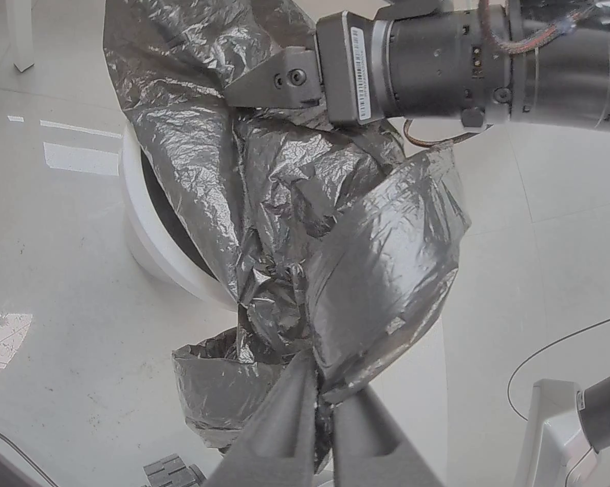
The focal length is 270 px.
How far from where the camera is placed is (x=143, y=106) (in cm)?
13.4

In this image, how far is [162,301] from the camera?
0.348 m

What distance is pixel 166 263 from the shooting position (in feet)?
0.489

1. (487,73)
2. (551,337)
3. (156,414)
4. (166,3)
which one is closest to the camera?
(487,73)

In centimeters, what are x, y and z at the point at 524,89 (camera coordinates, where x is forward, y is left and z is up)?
(7.9, -9.2, 6.3)

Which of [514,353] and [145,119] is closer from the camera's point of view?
[145,119]

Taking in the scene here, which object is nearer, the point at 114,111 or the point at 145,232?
the point at 145,232

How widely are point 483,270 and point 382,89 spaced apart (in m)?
0.988

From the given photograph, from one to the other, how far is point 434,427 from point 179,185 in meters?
1.163

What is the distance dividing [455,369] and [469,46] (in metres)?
1.159

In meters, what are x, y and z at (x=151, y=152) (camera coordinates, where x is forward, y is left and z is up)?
(0.126, 0.082, 0.047)

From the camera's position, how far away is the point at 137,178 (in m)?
0.135

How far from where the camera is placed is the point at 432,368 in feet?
2.881

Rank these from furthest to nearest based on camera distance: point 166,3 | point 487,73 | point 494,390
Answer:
1. point 494,390
2. point 166,3
3. point 487,73

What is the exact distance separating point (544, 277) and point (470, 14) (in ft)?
3.208

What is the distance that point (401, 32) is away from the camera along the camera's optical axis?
9.8cm

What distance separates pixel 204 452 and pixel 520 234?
41.23 inches

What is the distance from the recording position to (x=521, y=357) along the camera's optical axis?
0.739 metres

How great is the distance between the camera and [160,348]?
1.093 feet

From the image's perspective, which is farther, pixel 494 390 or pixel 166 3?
pixel 494 390

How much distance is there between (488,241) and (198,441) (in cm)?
101.7

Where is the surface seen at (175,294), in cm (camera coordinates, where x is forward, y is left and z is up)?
(36.2, 18.6, -7.5)

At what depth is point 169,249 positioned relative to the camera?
14.4 cm
